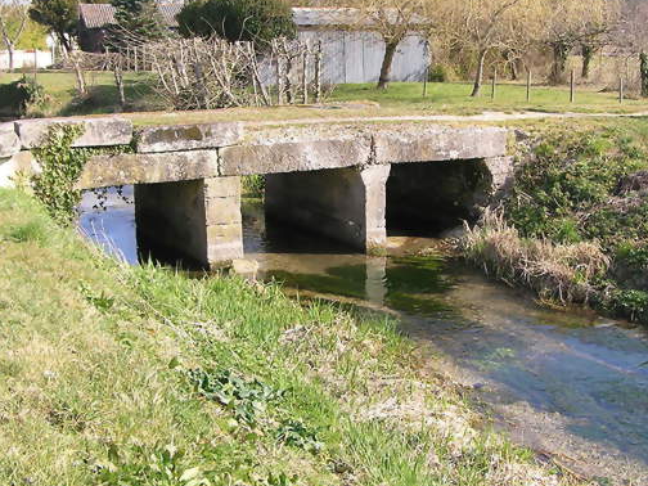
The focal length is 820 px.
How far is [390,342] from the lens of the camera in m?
8.76

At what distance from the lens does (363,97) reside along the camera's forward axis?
2525 centimetres

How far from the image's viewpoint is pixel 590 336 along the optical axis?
9568mm

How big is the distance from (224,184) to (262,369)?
6.35 m

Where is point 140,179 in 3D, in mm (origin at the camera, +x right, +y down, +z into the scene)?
(-2629, -915, 11852)

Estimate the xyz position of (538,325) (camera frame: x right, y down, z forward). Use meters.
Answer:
(2.61, 1.01, 9.95)

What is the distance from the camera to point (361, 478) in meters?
4.78

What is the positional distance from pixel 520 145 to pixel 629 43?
23385 mm

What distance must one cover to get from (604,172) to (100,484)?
1126 cm

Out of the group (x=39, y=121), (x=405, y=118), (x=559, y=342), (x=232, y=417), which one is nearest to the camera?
(x=232, y=417)

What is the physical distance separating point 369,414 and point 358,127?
8.13 metres

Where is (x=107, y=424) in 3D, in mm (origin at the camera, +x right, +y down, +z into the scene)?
(-1136, 954, 4354)

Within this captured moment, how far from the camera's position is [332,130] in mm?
13345

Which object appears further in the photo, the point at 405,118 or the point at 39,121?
the point at 405,118

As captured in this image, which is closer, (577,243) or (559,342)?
(559,342)

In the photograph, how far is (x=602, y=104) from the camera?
2018 centimetres

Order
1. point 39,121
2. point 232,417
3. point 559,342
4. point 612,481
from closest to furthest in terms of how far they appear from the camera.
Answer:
point 232,417
point 612,481
point 559,342
point 39,121

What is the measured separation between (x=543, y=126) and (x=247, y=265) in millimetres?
6300

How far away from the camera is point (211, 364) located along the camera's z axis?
6.08 meters

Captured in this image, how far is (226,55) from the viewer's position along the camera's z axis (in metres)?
20.6

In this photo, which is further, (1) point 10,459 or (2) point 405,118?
(2) point 405,118

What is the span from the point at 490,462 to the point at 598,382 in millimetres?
2953

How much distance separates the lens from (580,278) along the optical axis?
35.5ft
